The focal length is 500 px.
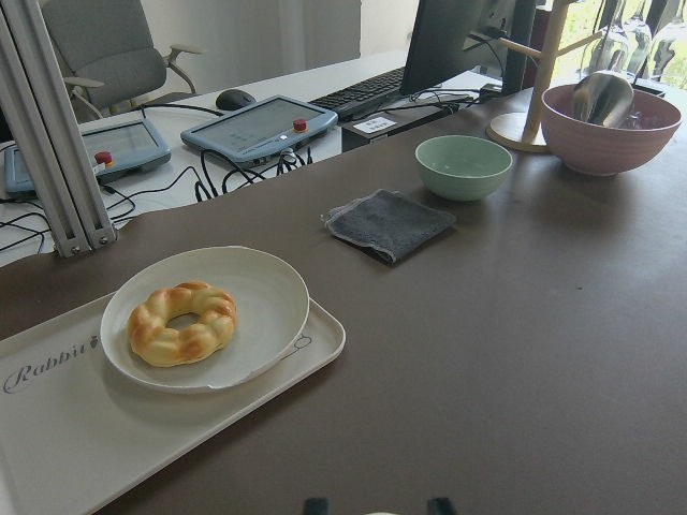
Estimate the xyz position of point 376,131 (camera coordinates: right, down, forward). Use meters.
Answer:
(0.063, -0.254, 0.984)

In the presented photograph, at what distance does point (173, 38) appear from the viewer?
7.953 ft

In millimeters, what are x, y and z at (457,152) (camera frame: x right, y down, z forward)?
(171, -162, 750)

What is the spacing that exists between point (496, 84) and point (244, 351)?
1.155 meters

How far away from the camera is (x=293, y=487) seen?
375 millimetres

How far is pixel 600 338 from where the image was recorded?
0.496 metres

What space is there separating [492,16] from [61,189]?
0.893 meters

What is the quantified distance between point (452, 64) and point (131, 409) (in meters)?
0.888

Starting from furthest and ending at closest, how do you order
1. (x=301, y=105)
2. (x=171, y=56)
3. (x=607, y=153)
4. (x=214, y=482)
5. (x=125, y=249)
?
(x=171, y=56), (x=301, y=105), (x=607, y=153), (x=125, y=249), (x=214, y=482)

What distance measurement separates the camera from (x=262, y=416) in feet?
1.389

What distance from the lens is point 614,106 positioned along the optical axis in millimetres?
743

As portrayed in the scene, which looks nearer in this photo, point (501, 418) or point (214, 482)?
point (214, 482)

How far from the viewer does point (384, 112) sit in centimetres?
107.6

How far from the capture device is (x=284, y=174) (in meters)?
0.770

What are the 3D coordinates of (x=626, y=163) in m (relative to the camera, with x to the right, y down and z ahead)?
(0.401, -0.138, 0.708)

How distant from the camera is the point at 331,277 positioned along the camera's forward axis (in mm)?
572

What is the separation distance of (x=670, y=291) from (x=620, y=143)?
0.758 ft

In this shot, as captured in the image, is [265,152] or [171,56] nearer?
[265,152]

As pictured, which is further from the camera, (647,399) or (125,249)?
(125,249)

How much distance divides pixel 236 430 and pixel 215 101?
3.554ft

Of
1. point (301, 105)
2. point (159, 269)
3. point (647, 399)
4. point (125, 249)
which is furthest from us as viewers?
point (301, 105)

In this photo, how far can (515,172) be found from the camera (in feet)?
2.545

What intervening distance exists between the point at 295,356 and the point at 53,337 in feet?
0.802
